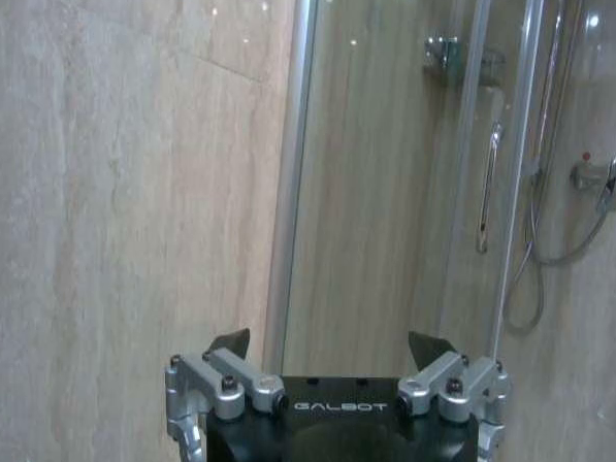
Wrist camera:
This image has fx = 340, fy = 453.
Point <320, 21> is further than point <51, 186> by how much (meters)? Round it. Just the number.
Answer:
0.26
What's the depth to point <497, 183> (meters)? Round it. Just the number.
Answer:
0.51
Point <325, 304> or point <613, 76>: which one is nearer the camera?
Answer:
point <325, 304>
what depth is point <578, 317> at
[meters] Round it. Just the number.
Answer:
1.03
distance from camera to point <402, 41> (meters)? Round it. Just the number.
Answer:
0.61
Not the pixel distance, the real one: how far is point <578, 317> from point <320, 21> (meters)? Round it. Just the number.
Answer:
1.03
